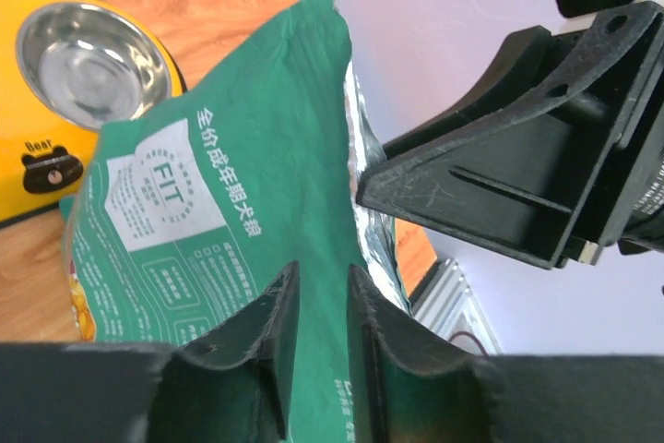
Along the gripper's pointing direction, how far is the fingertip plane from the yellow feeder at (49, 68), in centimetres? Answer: 28.5 cm
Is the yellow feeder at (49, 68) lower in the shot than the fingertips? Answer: no
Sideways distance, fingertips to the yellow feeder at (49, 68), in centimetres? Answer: 27.5 cm to the left
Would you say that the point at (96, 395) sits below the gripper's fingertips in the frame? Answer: yes
